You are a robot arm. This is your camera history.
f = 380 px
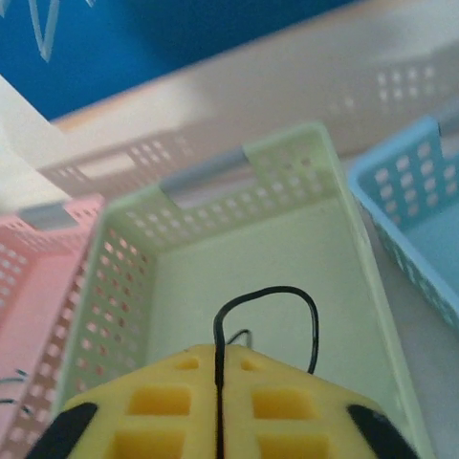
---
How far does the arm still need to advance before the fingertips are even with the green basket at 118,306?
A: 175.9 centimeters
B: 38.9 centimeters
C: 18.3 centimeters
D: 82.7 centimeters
C: 18.3 centimeters
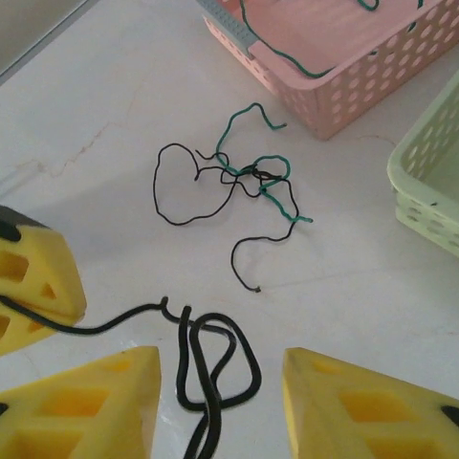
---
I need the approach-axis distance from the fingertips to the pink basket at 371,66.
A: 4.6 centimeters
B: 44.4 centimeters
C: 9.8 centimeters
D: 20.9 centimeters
D: 20.9 centimeters
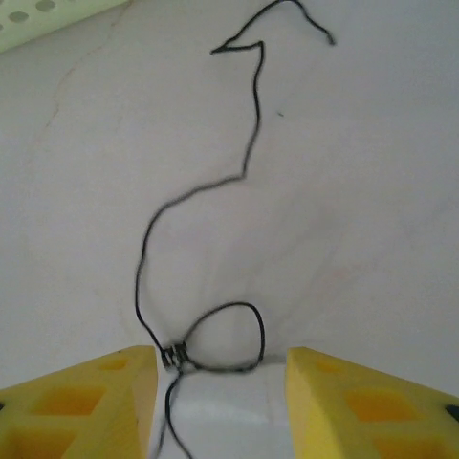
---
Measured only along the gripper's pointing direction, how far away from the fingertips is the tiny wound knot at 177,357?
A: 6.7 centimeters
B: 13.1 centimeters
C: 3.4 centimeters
A: 6.7 centimeters
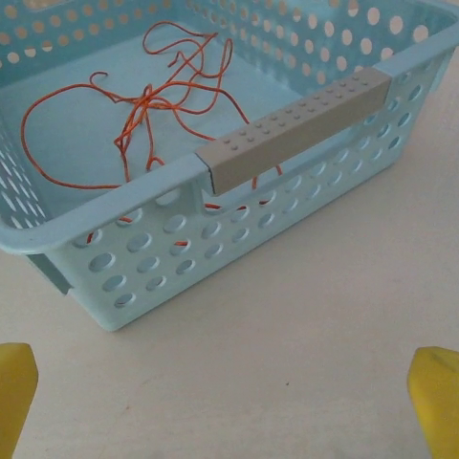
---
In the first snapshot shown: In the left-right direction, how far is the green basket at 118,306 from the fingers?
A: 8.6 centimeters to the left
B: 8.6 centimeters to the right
A: 8.6 centimeters to the left
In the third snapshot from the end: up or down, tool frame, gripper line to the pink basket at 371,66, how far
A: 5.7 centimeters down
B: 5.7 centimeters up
B: 5.7 centimeters up
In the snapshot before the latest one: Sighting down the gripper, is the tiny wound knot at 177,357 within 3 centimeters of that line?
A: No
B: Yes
A: No
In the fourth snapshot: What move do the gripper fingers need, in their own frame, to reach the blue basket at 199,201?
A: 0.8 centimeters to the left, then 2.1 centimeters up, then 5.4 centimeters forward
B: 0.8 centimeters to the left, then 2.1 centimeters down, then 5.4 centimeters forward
A: 0.8 centimeters to the left, then 2.1 centimeters up, then 5.4 centimeters forward
